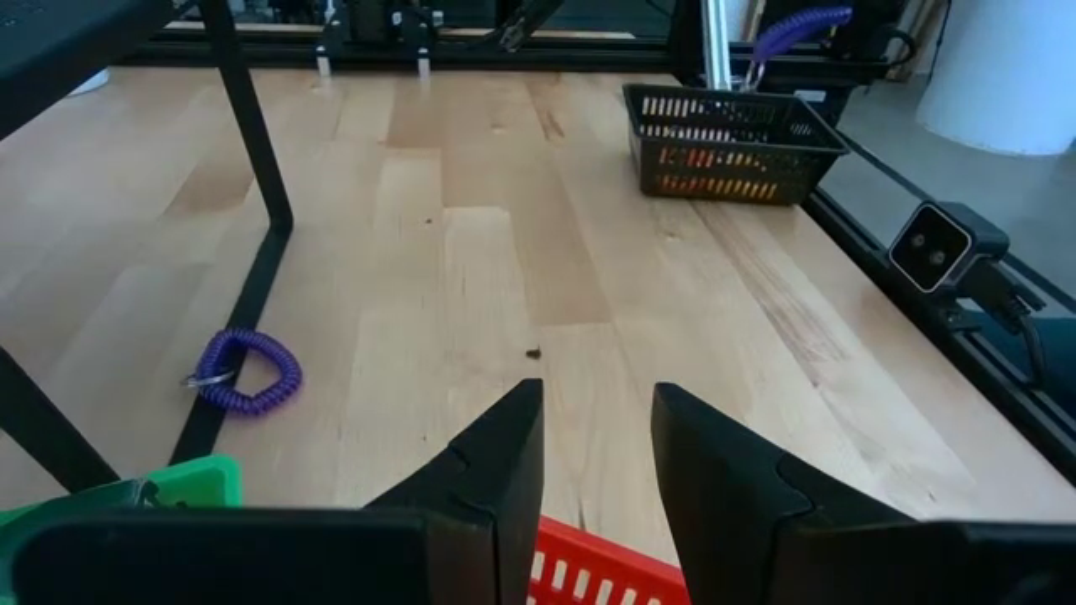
The black basket at (727, 145) is approximately 15.1 cm in width.
From where the picture was taken, the black basket at (727, 145) is about 38.8 cm away.
Relative to the camera, the red basket at (589, 572) sits at a depth of 15.7 cm.
